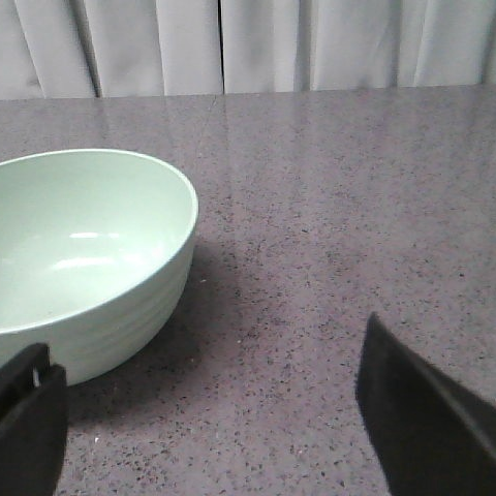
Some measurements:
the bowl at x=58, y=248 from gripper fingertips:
313 mm
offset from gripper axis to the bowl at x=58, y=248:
left 117 mm and down 81 mm
